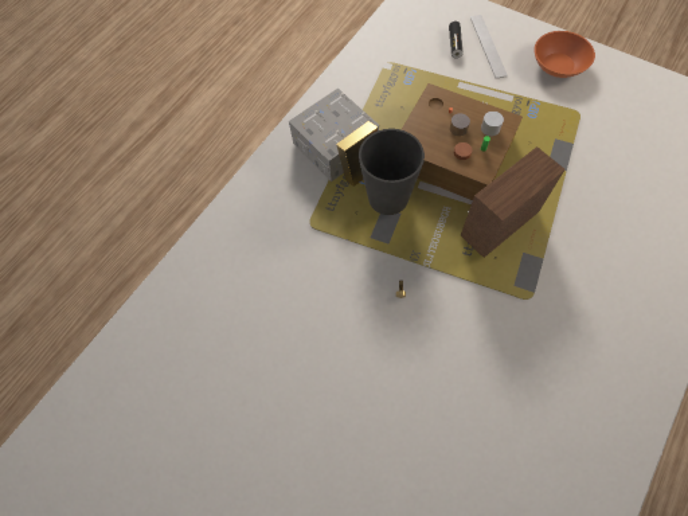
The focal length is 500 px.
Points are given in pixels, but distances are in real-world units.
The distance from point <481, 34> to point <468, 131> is 0.272 m.
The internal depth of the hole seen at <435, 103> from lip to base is 0.005 m.
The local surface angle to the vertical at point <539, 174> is 90 degrees.
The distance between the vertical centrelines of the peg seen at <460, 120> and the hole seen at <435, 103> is 0.059 m.
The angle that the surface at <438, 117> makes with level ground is 1 degree.
